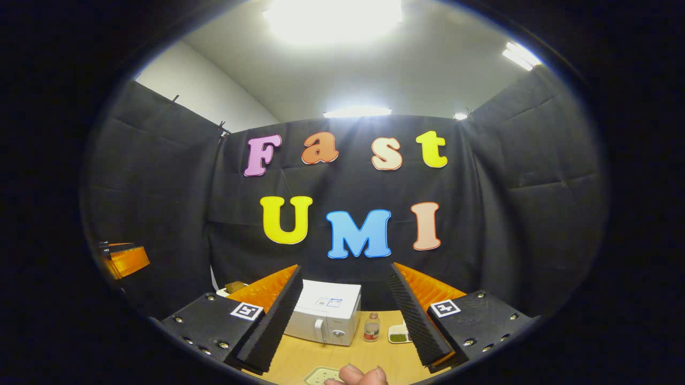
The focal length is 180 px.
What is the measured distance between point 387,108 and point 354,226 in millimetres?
2615

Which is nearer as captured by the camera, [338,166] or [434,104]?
[338,166]

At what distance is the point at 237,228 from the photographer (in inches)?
36.12

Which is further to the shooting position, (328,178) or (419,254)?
(328,178)

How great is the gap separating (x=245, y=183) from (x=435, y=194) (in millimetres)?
1161

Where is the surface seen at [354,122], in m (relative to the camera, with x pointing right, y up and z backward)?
(0.070, 0.558, -1.048)

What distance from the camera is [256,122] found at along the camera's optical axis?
2.247 metres

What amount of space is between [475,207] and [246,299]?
1065mm

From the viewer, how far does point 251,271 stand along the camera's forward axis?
0.843 metres

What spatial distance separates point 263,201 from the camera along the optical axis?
94.0cm

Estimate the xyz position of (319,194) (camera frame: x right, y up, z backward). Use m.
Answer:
(-0.135, 0.013, -0.930)

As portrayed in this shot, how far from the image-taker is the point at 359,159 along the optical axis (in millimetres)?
966

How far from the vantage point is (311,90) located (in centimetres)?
214.6

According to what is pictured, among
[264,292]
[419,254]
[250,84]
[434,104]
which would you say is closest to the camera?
[264,292]

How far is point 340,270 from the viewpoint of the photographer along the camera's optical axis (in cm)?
80.6

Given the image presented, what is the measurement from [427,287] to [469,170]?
106.4 centimetres

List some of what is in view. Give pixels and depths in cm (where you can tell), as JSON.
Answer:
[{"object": "small bottle", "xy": [372, 327]}, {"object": "microwave", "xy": [324, 313], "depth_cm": 43.3}]

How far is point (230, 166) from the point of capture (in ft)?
3.316
